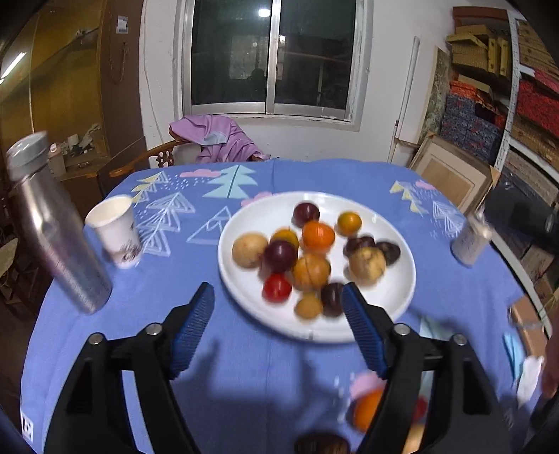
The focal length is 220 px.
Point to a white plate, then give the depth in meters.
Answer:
(394,305), 0.206 meters

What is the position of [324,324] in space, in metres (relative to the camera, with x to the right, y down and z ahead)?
(0.047, 0.100, 0.205)

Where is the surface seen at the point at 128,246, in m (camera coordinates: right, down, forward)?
(-0.200, 0.025, 0.237)

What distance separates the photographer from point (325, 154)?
1.34 metres

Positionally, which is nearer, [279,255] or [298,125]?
[279,255]

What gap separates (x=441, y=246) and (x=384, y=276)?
0.19 meters

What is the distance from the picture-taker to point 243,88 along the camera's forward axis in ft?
3.84

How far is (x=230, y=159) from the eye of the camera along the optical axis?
3.101 feet

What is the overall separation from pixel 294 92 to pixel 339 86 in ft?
1.02

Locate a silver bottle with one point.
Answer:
(57, 238)

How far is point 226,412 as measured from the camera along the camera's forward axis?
0.440 feet

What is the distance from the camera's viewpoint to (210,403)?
0.14m

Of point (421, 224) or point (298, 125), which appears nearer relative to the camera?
point (421, 224)

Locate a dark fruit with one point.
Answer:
[322,446]

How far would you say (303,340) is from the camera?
0.20 meters

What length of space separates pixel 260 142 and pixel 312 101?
1.484 ft

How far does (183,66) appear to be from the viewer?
978 mm

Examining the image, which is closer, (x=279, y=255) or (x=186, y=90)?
(x=279, y=255)

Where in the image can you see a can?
[470,238]

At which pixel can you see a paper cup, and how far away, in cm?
[116,231], 21.3 cm

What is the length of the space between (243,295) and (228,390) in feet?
0.32

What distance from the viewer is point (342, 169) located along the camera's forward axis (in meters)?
0.54
